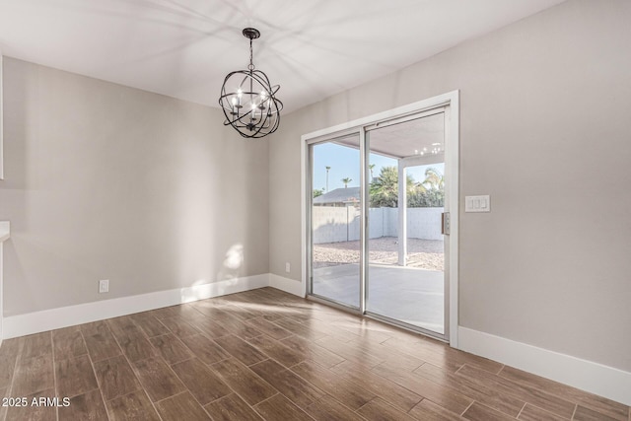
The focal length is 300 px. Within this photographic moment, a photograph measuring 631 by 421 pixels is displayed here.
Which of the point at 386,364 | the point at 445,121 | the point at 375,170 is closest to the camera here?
the point at 386,364

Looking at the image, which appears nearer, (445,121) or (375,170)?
(445,121)

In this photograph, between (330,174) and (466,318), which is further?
(330,174)

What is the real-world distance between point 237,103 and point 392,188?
179 cm

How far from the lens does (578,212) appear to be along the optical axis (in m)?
1.99

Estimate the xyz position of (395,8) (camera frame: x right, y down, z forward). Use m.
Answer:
(0.57, -1.43, 2.12)

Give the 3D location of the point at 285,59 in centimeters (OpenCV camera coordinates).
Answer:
(-28, -143, 283)

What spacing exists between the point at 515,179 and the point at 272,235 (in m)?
3.27

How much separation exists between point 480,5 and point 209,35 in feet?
6.69

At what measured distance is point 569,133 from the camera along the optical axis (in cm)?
202

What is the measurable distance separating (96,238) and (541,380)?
13.6ft

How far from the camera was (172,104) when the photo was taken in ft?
12.2

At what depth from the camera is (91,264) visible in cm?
315

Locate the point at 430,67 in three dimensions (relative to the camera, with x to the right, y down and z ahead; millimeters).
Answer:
(1054, -1312, 2744)

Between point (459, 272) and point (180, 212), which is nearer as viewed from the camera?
point (459, 272)

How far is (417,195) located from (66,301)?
12.1 feet

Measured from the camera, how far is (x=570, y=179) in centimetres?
202

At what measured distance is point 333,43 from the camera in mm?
2568

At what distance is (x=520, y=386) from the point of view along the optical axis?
77.9 inches

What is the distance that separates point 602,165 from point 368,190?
1967mm

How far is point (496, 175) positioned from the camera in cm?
235

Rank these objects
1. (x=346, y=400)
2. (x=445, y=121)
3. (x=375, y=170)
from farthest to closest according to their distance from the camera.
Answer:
(x=375, y=170) → (x=445, y=121) → (x=346, y=400)

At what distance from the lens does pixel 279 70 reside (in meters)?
3.04
